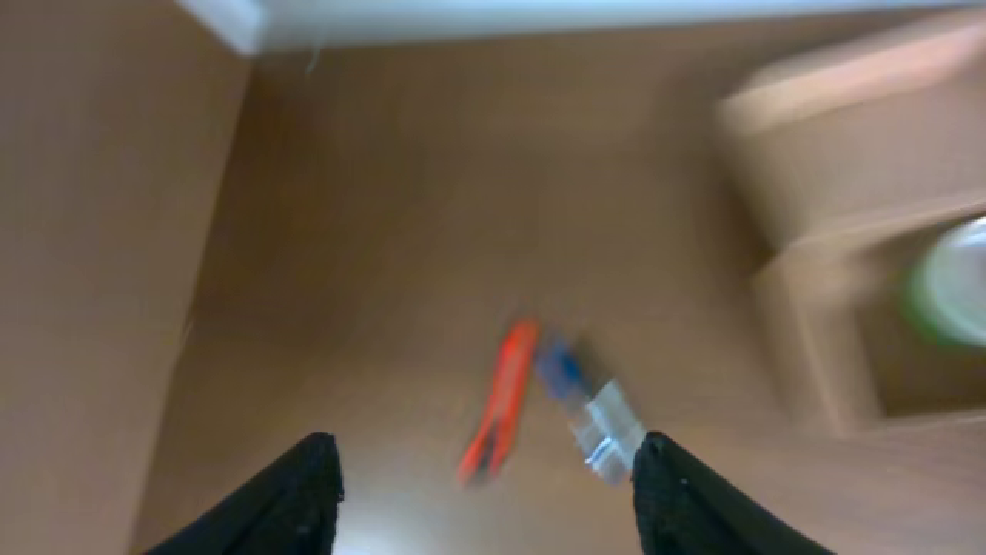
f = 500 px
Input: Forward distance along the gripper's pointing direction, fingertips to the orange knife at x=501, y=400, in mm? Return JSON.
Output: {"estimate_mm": 308}
